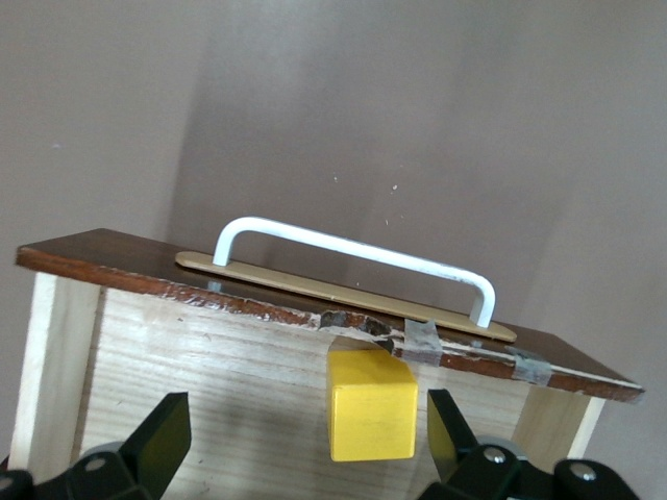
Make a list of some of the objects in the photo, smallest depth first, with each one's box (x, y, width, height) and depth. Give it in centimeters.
yellow block: [327, 350, 91, 111]; 21.9 cm
wooden drawer: [10, 229, 633, 270]; 25.2 cm

